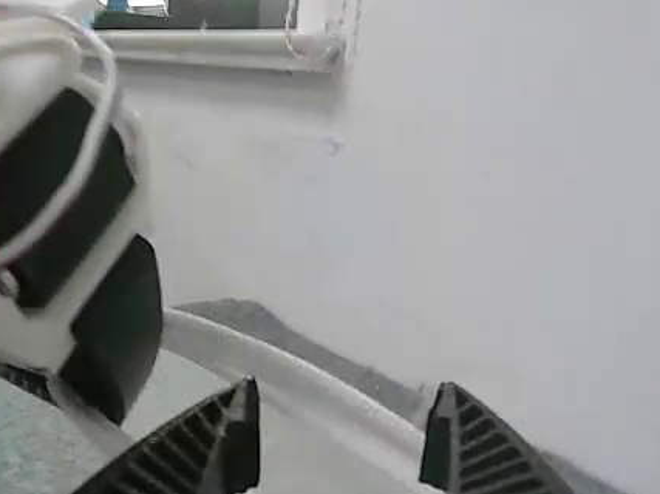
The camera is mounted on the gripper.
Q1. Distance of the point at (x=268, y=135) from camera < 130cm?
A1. Yes

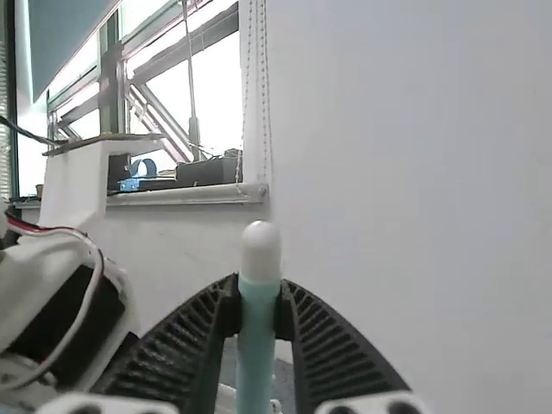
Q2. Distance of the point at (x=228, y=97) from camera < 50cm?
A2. No

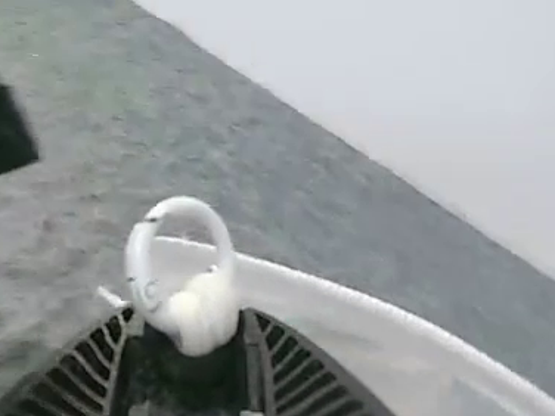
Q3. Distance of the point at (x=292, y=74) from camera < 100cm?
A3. Yes

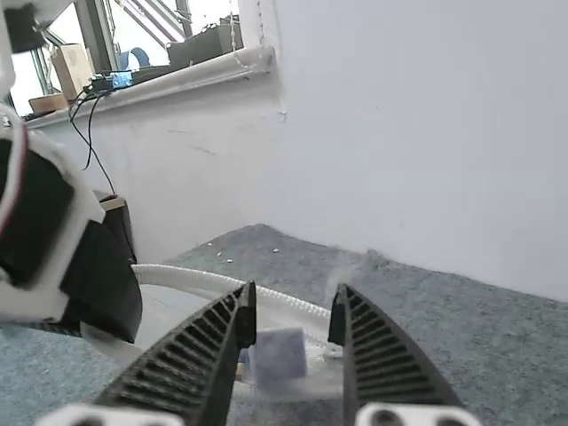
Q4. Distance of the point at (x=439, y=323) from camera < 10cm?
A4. No

